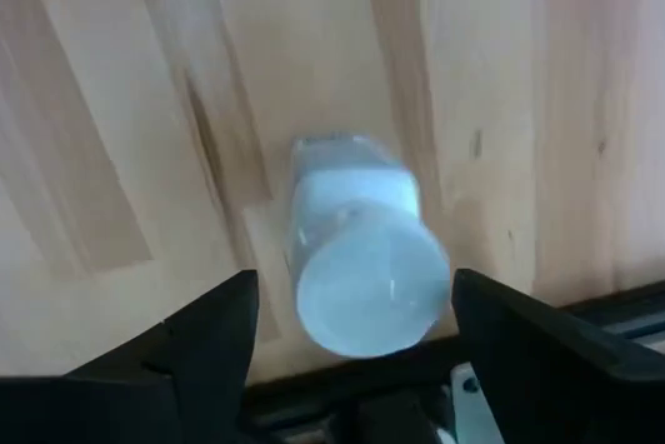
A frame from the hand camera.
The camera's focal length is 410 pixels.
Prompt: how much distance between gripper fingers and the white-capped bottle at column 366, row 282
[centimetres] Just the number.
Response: 1.7

